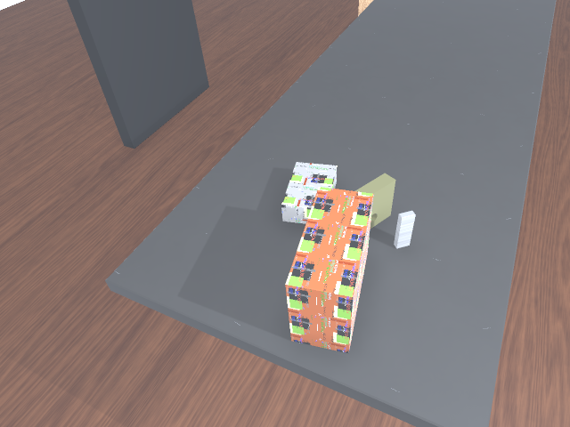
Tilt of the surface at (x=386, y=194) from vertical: 0 degrees
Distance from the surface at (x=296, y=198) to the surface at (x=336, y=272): 0.247m
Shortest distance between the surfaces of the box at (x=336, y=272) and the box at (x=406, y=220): 0.047m
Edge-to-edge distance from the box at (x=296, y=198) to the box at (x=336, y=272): 0.045m
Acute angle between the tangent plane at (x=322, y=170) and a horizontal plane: 0 degrees
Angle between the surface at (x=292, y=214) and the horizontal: 90 degrees
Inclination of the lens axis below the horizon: 44 degrees
